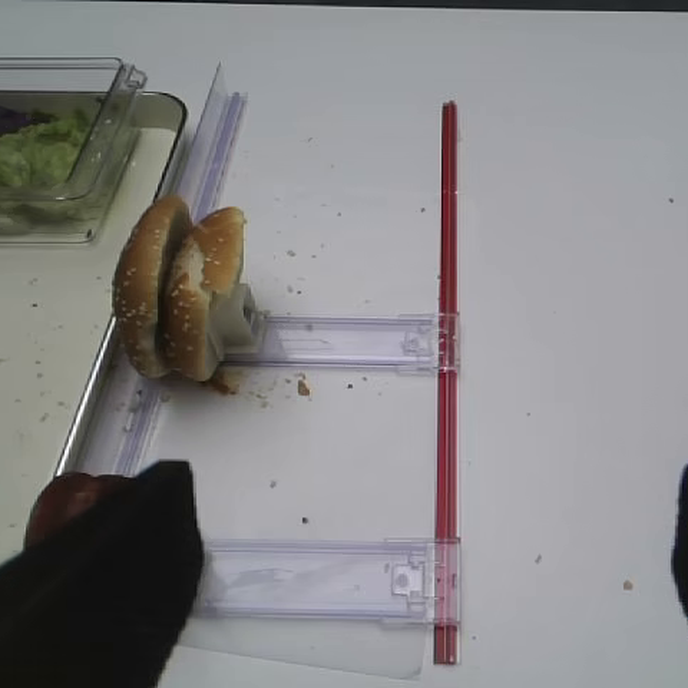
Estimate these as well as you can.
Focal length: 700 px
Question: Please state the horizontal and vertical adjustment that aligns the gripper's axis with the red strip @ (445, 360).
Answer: right: 0.6 centimeters, down: 9.5 centimeters

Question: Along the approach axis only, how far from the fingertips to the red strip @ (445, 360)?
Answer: around 26.8 centimeters

